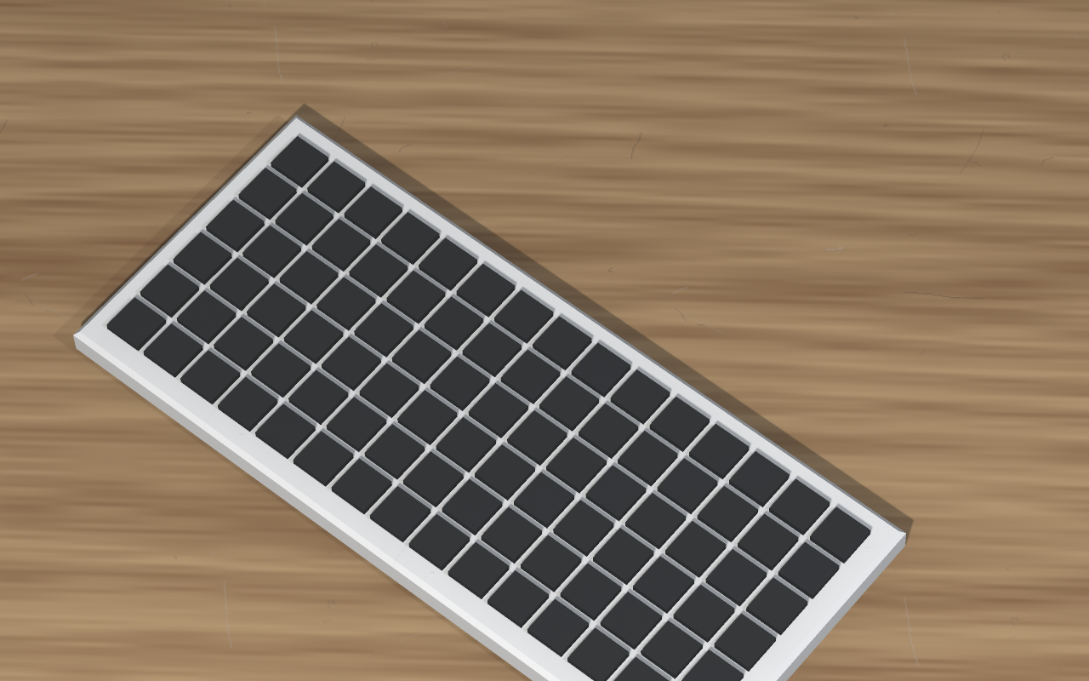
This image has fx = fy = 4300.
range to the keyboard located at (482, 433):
1.62m
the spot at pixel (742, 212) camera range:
1.68m
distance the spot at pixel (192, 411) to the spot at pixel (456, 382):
0.10m
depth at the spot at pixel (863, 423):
1.63m
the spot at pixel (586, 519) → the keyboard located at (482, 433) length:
0.05m
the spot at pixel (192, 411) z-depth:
1.63m
